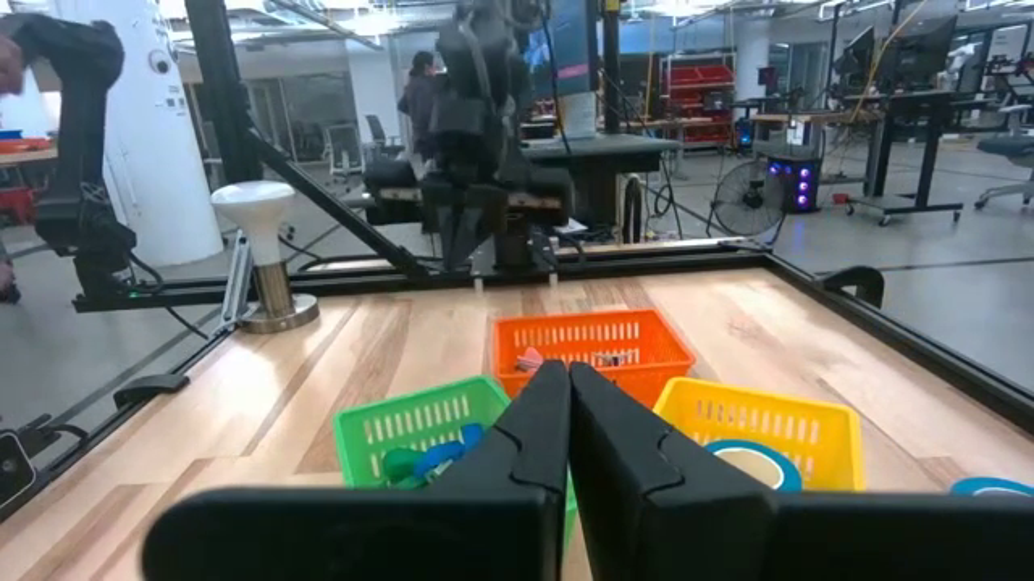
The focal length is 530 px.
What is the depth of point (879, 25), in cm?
335.6
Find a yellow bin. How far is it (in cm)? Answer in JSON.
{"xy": [810, 428], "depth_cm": 32.8}
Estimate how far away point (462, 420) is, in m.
0.38
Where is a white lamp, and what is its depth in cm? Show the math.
Pixel: (252, 202)
Edge pixels: (249, 182), (280, 329)
Apparent size = √((280 − 249)² + (329 − 182)²) = 150 px
Real size ≈ 18.1 cm
Distance from the camera = focal length × real size ÷ apparent size = 530 × 18.1 ÷ 150 = 64.0 cm
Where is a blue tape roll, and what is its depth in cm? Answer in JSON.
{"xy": [752, 446], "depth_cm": 33.5}
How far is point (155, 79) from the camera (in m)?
3.10
